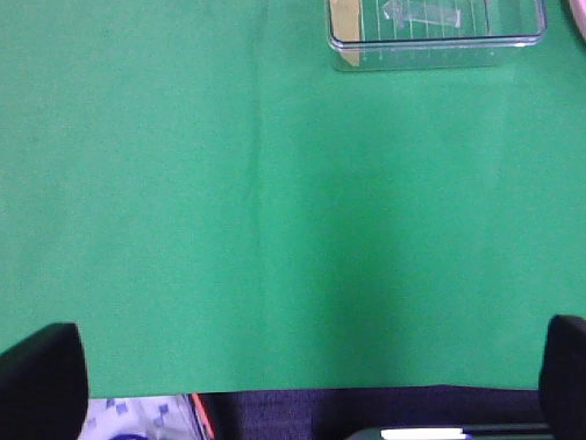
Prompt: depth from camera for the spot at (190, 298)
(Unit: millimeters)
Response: 362 mm

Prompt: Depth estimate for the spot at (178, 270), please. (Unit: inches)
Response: 14.4 in

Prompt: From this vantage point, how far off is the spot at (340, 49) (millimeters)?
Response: 342 mm

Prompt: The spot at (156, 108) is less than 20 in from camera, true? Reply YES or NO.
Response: YES

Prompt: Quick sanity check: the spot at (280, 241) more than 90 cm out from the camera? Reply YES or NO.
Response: NO

